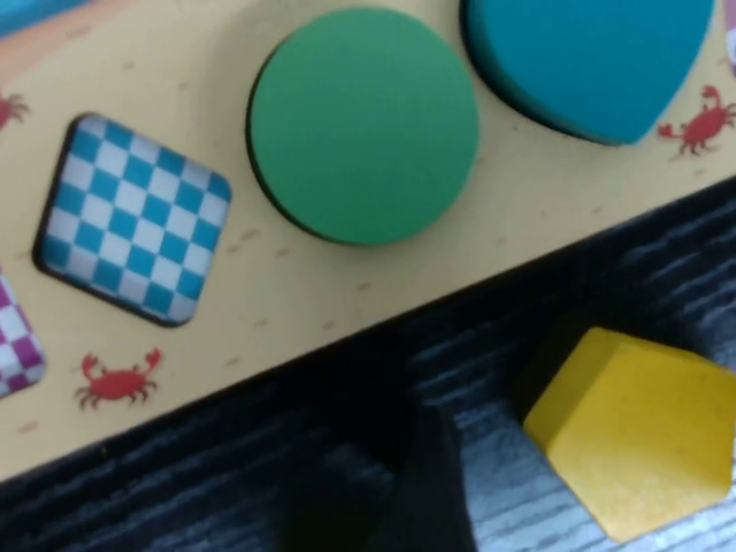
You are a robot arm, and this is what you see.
(1) Is pixel (378,119) at a shallower depth than pixel (674,271)?
Solution: yes
(2) Is the green disc at (362,125) at a shallower depth than pixel (629,317)?
Solution: yes
(3) Along the viewing direction, how far away is pixel (45,498)? I need it in m.
Solution: 0.117
